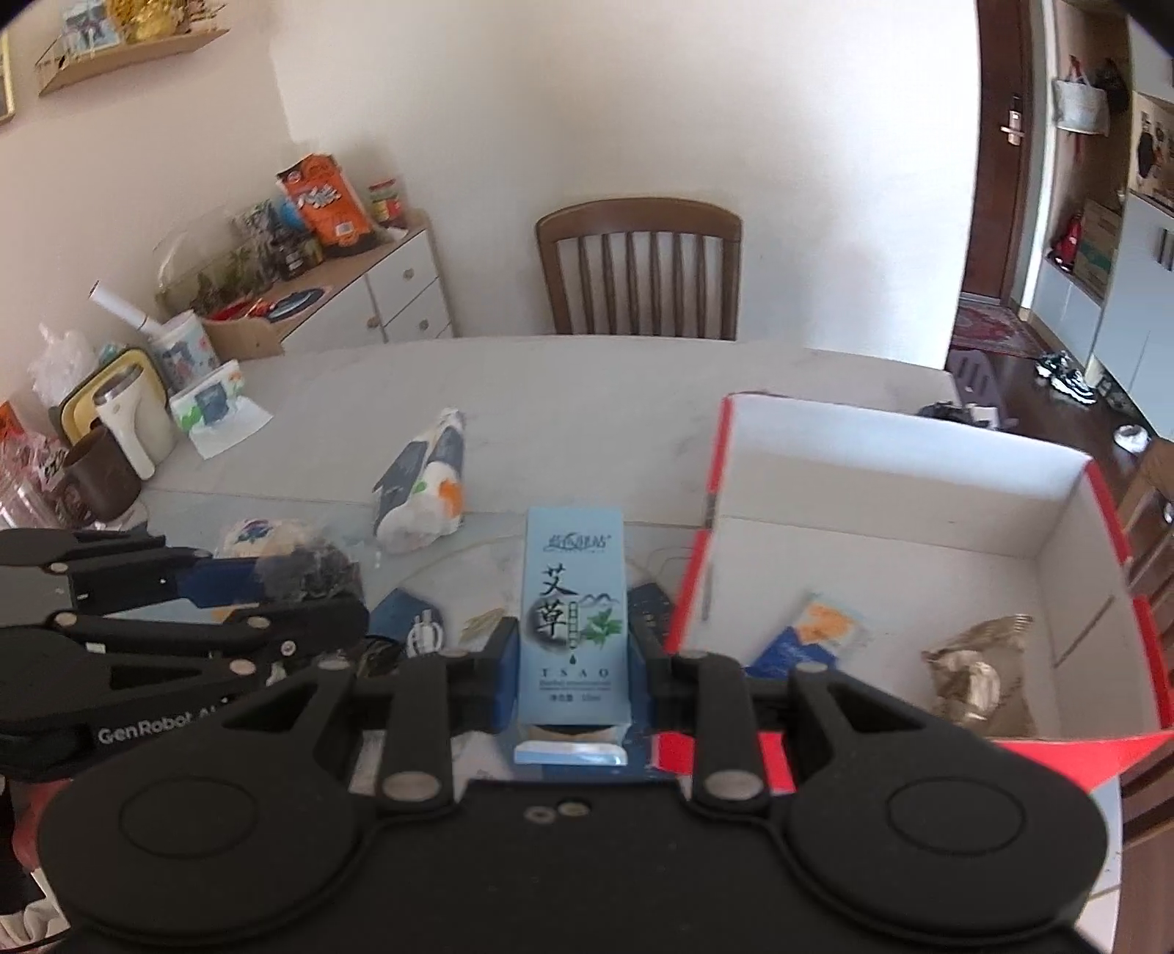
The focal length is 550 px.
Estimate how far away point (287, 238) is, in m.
0.986
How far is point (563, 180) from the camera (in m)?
1.065
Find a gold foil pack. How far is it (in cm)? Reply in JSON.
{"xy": [980, 674], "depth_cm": 23.0}
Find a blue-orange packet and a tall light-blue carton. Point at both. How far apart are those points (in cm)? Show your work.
Blue-orange packet: pixel (807, 635), depth ≈ 30.5 cm
Tall light-blue carton: pixel (574, 609), depth ≈ 13.6 cm
Gap across the image ≈ 15.1 cm
Depth gap = 30.5 - 13.6 = 16.9 cm
Total distance = √(gap across the image² + depth gap²) = √(15.1² + 16.9²) = 22.7 cm
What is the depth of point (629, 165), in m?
1.011
